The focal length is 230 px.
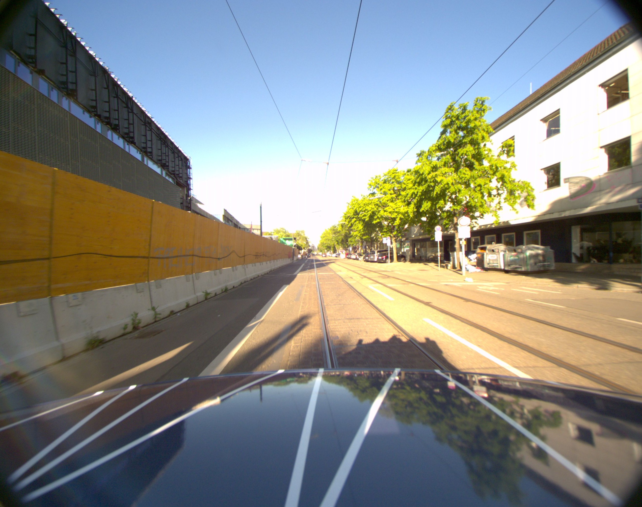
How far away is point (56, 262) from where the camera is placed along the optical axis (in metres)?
3.60

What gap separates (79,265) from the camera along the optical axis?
3.96 metres

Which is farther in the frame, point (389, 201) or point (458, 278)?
point (389, 201)

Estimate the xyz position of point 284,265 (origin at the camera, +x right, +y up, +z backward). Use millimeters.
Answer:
(-5072, -1282, -30417)

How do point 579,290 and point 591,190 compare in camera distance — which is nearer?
point 579,290

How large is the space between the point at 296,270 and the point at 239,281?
10.6 metres

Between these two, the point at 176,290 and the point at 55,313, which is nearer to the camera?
the point at 55,313

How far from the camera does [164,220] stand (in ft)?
19.7

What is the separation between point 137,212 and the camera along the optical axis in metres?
5.13

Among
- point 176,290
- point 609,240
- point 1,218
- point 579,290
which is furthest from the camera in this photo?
point 609,240

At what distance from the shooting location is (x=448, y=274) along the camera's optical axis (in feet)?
49.7

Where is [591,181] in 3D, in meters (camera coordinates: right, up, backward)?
(14.55, 4.02, -12.17)

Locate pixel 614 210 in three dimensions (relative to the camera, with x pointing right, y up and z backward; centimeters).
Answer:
(1397, 216, -1079)

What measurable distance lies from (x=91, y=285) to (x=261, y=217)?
33.7m

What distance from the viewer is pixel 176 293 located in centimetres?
660

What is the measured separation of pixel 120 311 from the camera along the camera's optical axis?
15.5 ft

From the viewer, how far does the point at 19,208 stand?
3.17 m

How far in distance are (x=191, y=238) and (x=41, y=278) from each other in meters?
4.01

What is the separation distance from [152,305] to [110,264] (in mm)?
1527

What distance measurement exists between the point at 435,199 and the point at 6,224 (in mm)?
18767

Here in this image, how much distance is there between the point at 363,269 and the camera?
2062 cm

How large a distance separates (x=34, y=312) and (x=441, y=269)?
20541 millimetres

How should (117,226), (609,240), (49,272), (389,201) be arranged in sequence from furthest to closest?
(389,201) > (609,240) > (117,226) > (49,272)
